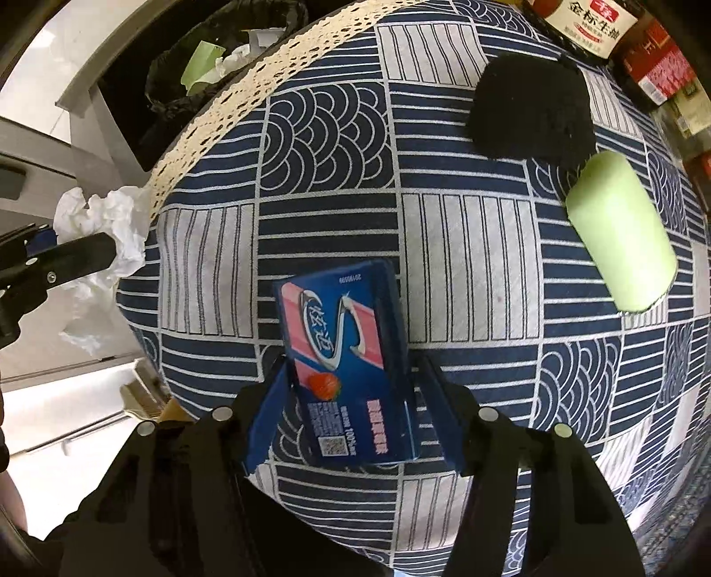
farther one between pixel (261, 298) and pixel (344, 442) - Pixel (261, 298).
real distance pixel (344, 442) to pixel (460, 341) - 0.07 m.
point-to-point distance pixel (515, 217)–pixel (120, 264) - 0.20 m.
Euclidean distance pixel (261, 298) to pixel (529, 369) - 0.14 m.
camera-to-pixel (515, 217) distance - 0.12 m.
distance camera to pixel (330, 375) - 0.11 m.
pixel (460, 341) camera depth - 0.12 m.
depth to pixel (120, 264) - 0.10 m.
